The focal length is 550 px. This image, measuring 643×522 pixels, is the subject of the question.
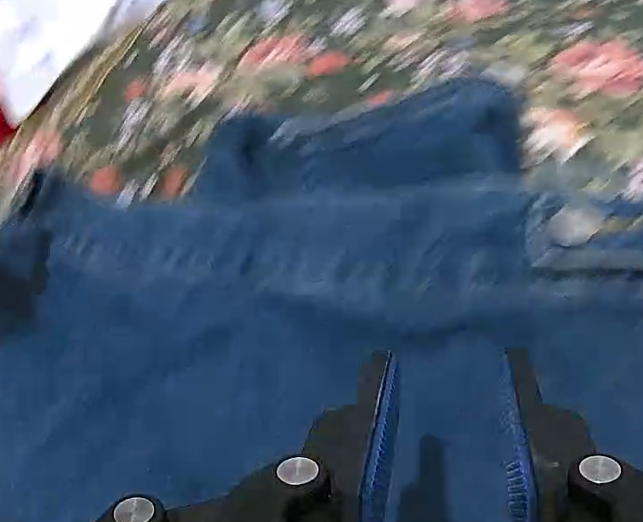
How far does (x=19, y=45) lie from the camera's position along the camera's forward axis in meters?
0.509

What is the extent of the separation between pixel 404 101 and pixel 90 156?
10.82 inches

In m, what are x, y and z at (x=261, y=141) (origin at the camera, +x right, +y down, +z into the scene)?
(-0.033, -0.062, 0.286)

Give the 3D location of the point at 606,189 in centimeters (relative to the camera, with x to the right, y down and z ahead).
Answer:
(12.2, -3.0, 21.2)

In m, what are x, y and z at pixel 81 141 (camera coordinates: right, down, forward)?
(-0.196, -0.089, 0.400)

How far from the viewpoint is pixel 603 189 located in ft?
0.698

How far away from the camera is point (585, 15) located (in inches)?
12.76

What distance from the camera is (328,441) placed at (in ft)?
0.300

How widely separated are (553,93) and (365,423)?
22.7cm

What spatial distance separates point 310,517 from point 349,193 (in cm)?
17.4

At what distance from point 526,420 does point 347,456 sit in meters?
0.033

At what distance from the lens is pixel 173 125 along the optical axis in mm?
376

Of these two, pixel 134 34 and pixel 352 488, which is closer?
pixel 352 488

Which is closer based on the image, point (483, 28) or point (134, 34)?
point (483, 28)

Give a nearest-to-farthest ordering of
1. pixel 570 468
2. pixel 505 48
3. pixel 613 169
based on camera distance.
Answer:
pixel 570 468 → pixel 613 169 → pixel 505 48

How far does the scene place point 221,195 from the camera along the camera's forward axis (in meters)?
0.283

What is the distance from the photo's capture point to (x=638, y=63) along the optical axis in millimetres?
260

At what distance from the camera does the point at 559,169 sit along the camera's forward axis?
224 millimetres

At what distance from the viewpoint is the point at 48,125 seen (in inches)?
16.99

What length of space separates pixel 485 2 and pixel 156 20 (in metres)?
0.304

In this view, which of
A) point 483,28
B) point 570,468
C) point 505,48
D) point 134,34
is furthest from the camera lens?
point 134,34

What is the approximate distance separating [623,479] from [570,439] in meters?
0.016

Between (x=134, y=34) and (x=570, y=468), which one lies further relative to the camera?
(x=134, y=34)
